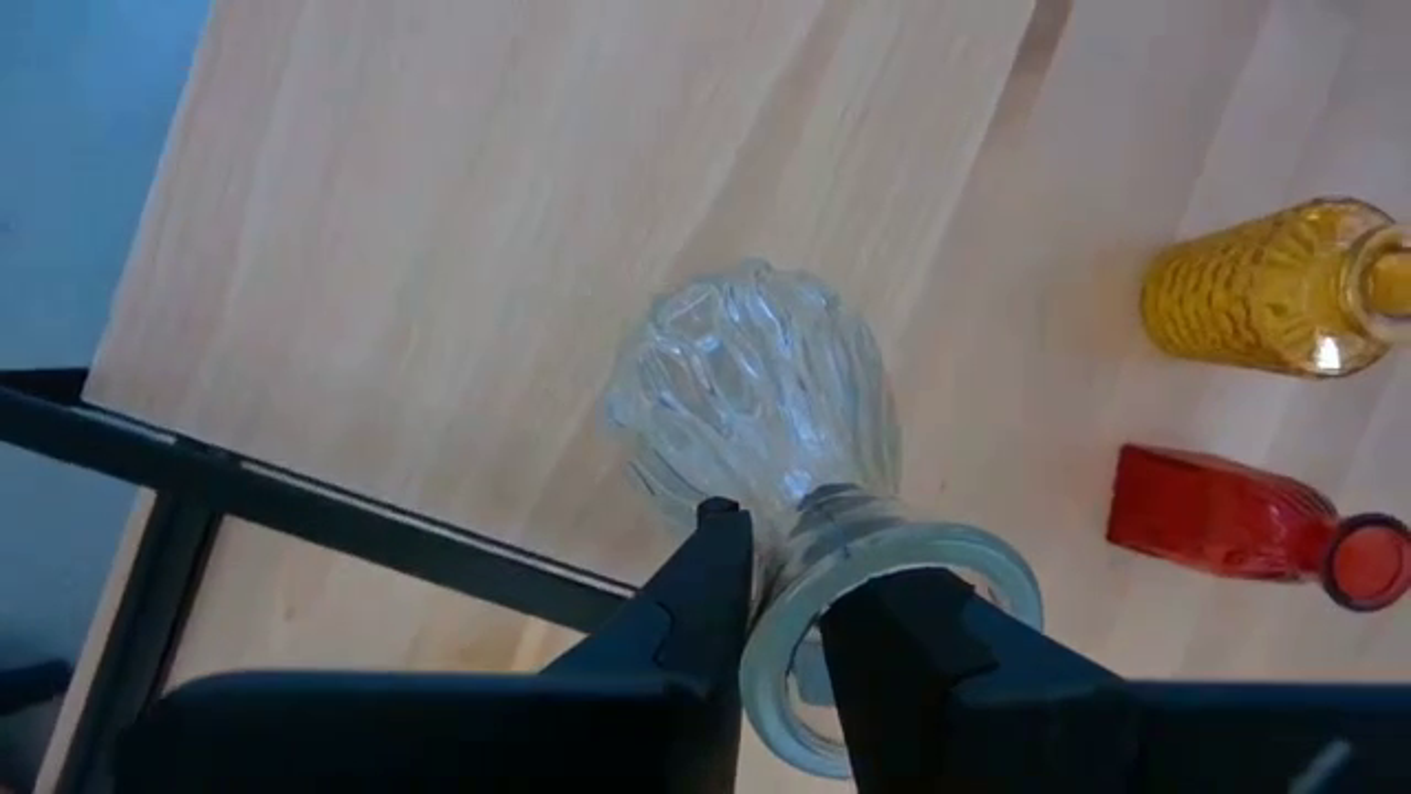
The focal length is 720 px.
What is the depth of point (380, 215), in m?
0.179
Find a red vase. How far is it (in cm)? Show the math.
Pixel: (1222, 517)
Edges: (1250, 578), (1276, 475)
Apparent size = √((1276 − 1250)² + (578 − 475)²) = 106 px
True size ≈ 4.5 cm
Depth = focal length × true size ÷ apparent size = 720 × 4.5 ÷ 106 = 30.6 cm
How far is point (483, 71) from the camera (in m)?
0.179
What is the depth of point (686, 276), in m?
0.189
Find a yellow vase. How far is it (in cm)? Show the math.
Pixel: (1275, 296)
Edges: (1276, 215), (1276, 371)
Apparent size = 371 − 215 = 156 px
True size ≈ 6.3 cm
Depth = focal length × true size ÷ apparent size = 720 × 6.3 ÷ 156 = 29.1 cm
